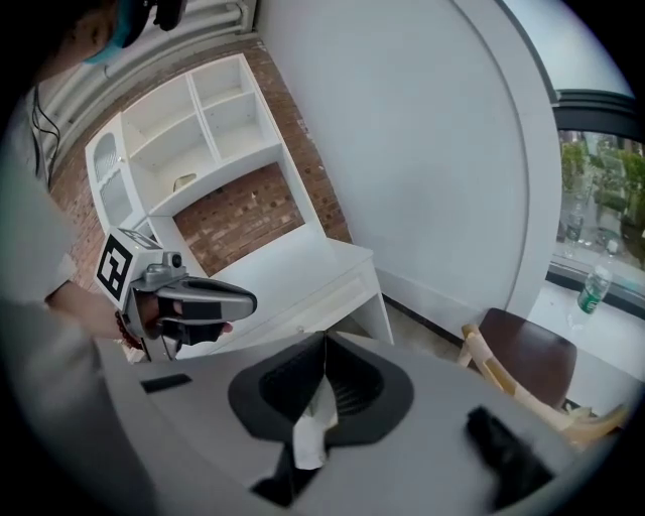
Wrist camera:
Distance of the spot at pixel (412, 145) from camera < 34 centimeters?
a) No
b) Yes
a)
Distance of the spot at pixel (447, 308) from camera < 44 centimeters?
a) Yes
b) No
b)
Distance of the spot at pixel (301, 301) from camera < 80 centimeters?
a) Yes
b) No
a)
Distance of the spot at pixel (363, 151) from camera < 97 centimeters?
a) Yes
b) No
a)
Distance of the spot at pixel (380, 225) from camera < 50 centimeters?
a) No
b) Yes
a)
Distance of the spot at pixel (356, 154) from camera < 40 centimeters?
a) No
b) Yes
a)
